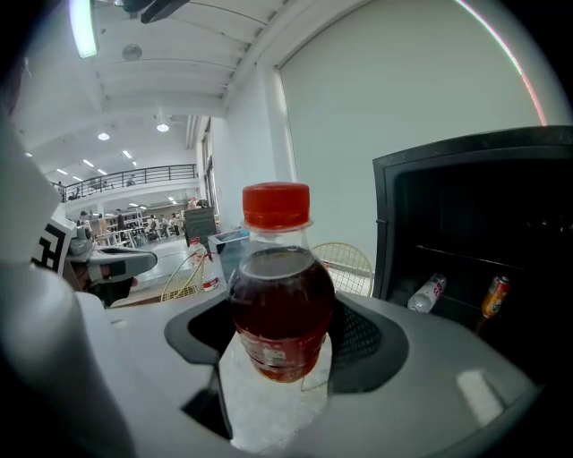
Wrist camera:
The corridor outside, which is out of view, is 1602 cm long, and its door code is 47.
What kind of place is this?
A large indoor room with a balcony
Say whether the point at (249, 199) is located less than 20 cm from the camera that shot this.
Yes
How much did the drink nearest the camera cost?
Can't tell from the photo
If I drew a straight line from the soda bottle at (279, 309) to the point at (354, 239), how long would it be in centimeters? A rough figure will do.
About 95 cm
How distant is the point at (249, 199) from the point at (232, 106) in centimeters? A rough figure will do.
About 249 cm
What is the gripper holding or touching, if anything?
A bottle of dark liquid
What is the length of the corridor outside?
The corridor outside is 1602 cm long.
